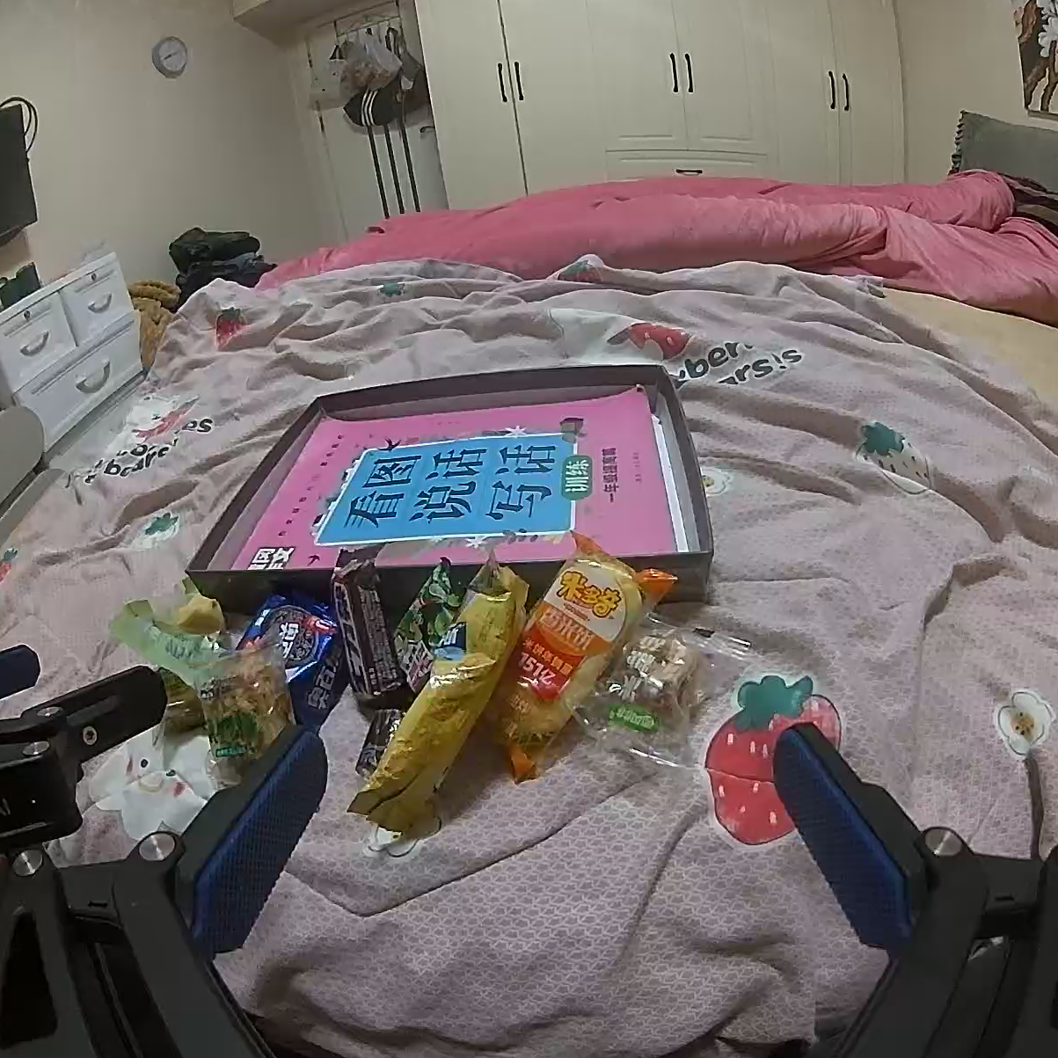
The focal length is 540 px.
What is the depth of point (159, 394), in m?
0.570
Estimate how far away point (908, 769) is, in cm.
17.5
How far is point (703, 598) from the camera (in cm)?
26.4
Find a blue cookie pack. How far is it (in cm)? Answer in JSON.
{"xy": [307, 626], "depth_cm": 25.2}
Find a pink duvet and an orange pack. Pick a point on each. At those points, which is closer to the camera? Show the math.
Pink duvet: pixel (952, 237), depth ~ 73.7 cm
Orange pack: pixel (595, 602), depth ~ 21.9 cm
Compare the depths: 21.9 < 73.7
Closer to the camera: orange pack
